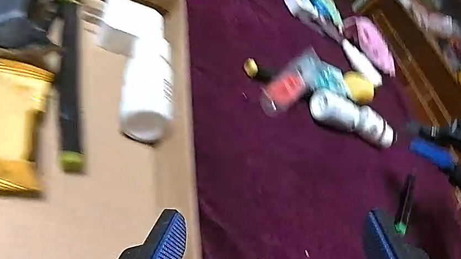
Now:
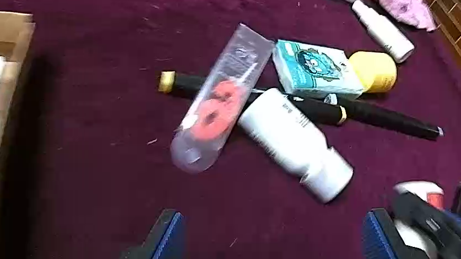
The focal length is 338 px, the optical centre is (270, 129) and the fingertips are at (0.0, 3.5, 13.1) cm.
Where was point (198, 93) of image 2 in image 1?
[271, 78]
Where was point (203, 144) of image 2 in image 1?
[278, 104]
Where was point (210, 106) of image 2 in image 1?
[282, 84]
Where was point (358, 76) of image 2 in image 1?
[350, 88]
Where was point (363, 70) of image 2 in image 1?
[353, 86]
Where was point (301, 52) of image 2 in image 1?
[319, 65]
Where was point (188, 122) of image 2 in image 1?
[267, 92]
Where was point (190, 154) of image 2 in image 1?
[272, 106]
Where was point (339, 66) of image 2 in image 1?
[339, 79]
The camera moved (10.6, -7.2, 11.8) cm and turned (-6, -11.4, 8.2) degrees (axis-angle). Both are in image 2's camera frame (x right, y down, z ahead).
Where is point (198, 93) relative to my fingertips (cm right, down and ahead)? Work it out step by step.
Same point in image 1: (271, 78)
Lens distortion: small
Without the rotation = (271, 78) rotated by (6, 11.4, -8.2) degrees = (330, 35)
Disparity in x = 330 − 198 = 132 px
Pixels from centre = 330 − 270 = 60 px
Depth = (focal length × move right − pixels from centre × move ahead) / disparity = (338 × 10.6 − 60 × 11.8) / 132 = (3582.8 − 708) / 132 = 2874.8 / 132 = 21.8 cm
Right of the camera = (x − centre x) × depth / focal length = (198 − 270) × 21.8 / 338 = -4.6 cm
Down from the camera = (y − centre y) × depth / focal length = (93 − 129) × 21.8 / 338 = -2.3 cm
From the fingertips = (right, down, depth) − fingertips = (-4.6, -2.3, 21.8) − (0.0, 3.5, 13.1) = (-4.6, -5.8, 8.7) cm
Is that point where the fingertips would close? no
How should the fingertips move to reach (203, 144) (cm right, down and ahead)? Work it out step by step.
Same point in image 1: (278, 104)
Lens distortion: small
Without the rotation = (278, 104) rotated by (6, 11.4, -8.2) degrees = (340, 61)
Disparity in x = 340 − 203 = 137 px
Pixels from centre = 340 − 270 = 70 px
Depth = (focal length × move right − pixels from centre × move ahead) / disparity = (338 × 10.6 − 70 × 11.8) / 137 = (3582.8 − 826) / 137 = 2756.8 / 137 = 20.1 cm
Right of the camera = (x − centre x) × depth / focal length = (203 − 270) × 20.1 / 338 = -4.0 cm
Down from the camera = (y − centre y) × depth / focal length = (144 − 129) × 20.1 / 338 = 0.9 cm
From the fingertips = (right, down, depth) − fingertips = (-4.0, 0.9, 20.1) − (0.0, 3.5, 13.1) = (-4.0, -2.6, 7.0) cm
Is that point where the fingertips would close? no
